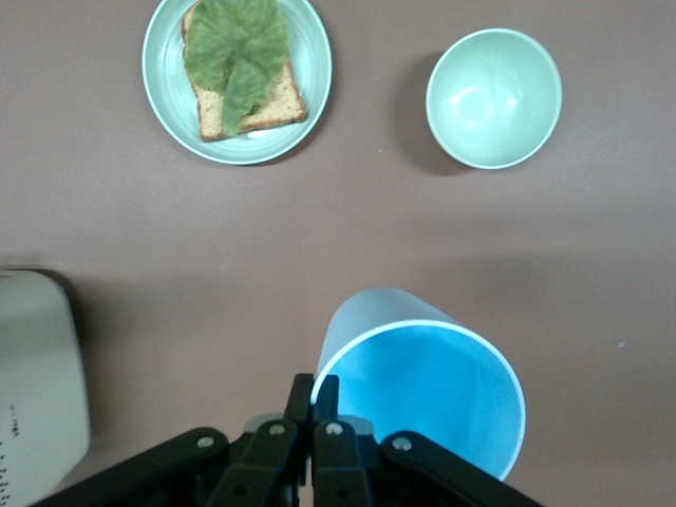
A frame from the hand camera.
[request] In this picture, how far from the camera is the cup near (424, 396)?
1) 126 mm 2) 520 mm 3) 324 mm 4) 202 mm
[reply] 4
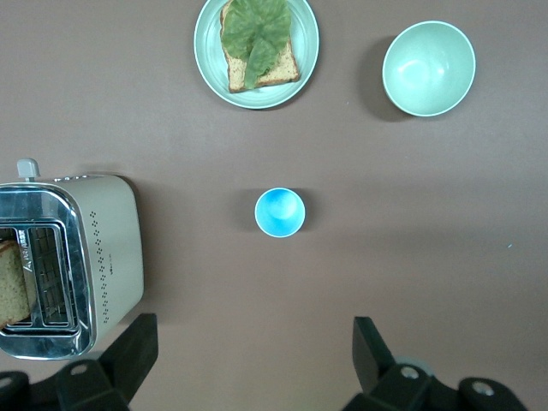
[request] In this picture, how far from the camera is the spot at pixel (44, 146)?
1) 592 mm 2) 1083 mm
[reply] 1
